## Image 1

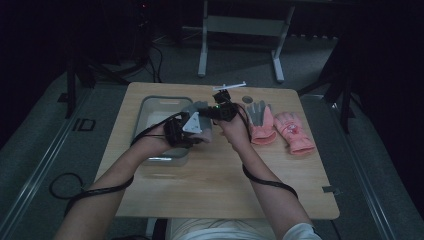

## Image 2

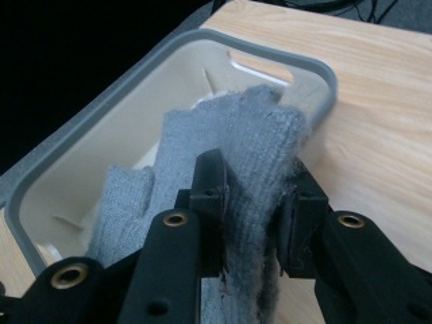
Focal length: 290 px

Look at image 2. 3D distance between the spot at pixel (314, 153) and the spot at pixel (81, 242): 25.4 cm.
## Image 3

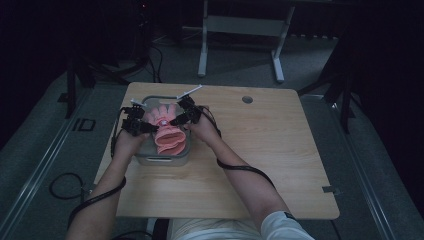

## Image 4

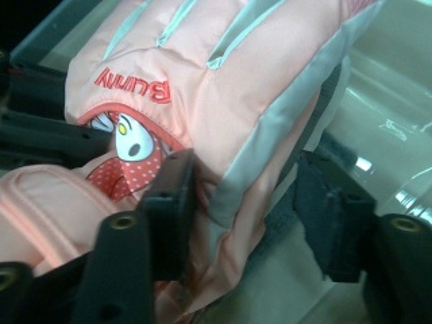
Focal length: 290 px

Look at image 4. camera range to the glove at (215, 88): 9.4 cm.
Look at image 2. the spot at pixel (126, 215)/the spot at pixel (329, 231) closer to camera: The spot at pixel (329, 231).
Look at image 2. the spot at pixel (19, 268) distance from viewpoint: 32.7 cm.
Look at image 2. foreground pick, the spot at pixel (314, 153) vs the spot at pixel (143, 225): The spot at pixel (143, 225).
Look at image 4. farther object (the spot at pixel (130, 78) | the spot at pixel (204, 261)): The spot at pixel (130, 78).
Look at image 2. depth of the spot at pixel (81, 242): 31.2 cm.
